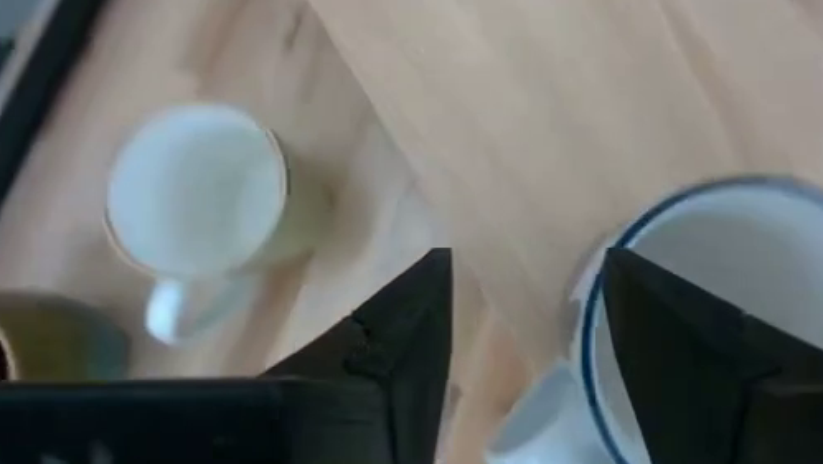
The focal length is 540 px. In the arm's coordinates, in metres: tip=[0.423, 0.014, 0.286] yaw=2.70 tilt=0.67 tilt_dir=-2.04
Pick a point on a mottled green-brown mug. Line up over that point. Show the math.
Mottled green-brown mug: at (27, 337)
Going straight down, the gripper lands at: (500, 316)
Error right in the image ≈ -0.255 m
Error up in the image ≈ -0.008 m
Image right, in the arm's axes = (cos(yaw), sin(yaw)) = (cos(2.70), sin(2.70)) = (-0.904, 0.427)
Image up, in the arm's axes = (-sin(yaw), cos(yaw)) = (-0.427, -0.904)
Move = error right × image right + error up × image up = -0.255 × (-0.904, 0.427) + (-0.008) × (-0.427, -0.904) = (0.234, -0.102) m
New position = tip + move = (0.423, 0.014) + (0.234, -0.102) = (0.657, -0.088) m
Length of the move = √(0.234² + (-0.102)²) = 0.255 m
Lined up to begin with (within 0.02 m)? 0.255 ≥ 0.02, so no
